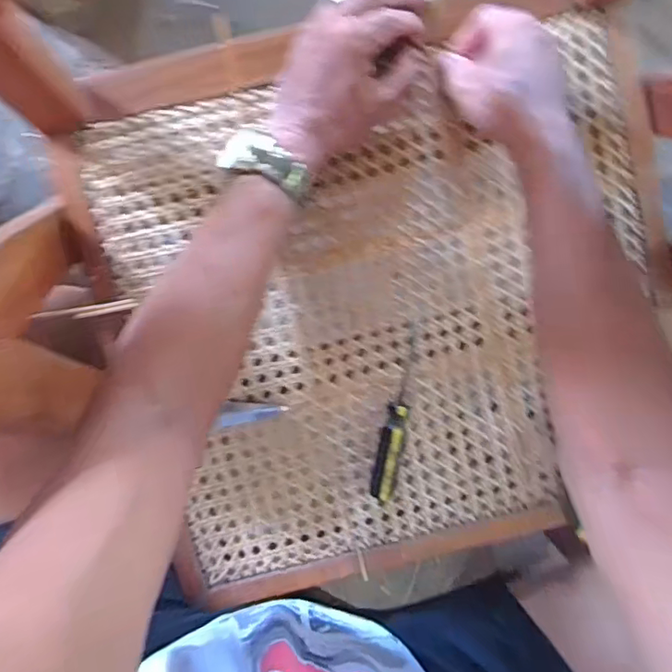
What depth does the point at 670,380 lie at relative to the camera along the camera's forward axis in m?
0.33

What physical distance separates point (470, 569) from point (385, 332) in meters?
0.67

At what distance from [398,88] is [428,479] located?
1.110ft

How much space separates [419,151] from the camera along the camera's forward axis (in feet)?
1.58

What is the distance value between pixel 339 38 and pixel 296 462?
13.70 inches

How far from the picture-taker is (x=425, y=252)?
0.49 meters

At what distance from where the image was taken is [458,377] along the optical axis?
1.663ft

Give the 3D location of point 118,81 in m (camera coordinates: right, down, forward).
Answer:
(-0.177, -0.207, 0.458)

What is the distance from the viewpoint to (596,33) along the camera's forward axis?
0.48 metres

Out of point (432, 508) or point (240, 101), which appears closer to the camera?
point (240, 101)

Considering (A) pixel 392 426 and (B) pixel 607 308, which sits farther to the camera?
(A) pixel 392 426

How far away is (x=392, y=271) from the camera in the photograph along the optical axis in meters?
0.49

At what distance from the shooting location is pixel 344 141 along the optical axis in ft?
1.42

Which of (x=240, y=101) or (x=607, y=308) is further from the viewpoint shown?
(x=240, y=101)

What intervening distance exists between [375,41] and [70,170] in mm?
262

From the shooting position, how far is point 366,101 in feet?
1.40

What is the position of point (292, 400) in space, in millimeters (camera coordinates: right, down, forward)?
(-39, 57, 503)

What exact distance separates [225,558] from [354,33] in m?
0.45

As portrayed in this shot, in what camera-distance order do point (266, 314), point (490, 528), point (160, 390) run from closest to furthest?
point (160, 390), point (266, 314), point (490, 528)

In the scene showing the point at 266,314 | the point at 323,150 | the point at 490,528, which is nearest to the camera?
the point at 323,150

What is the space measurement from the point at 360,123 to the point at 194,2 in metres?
0.65

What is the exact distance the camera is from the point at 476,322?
1.645 ft

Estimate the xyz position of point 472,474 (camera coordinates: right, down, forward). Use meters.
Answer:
(0.126, 0.128, 0.518)
